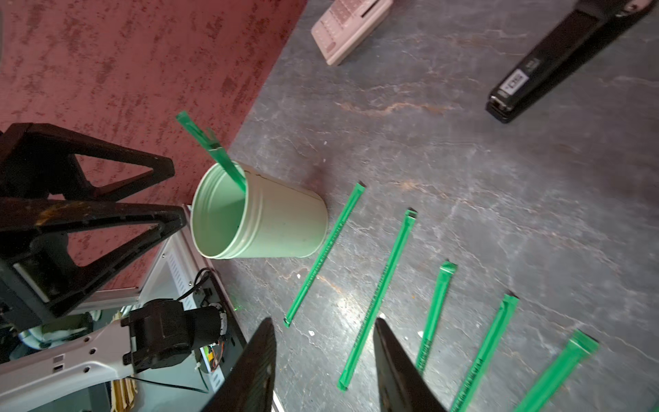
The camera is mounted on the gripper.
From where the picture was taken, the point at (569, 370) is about 8 inches away.
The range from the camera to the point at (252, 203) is 9 inches.
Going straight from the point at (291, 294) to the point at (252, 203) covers 8 inches.
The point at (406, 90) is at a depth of 13 inches.
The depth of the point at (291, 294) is 15 inches.
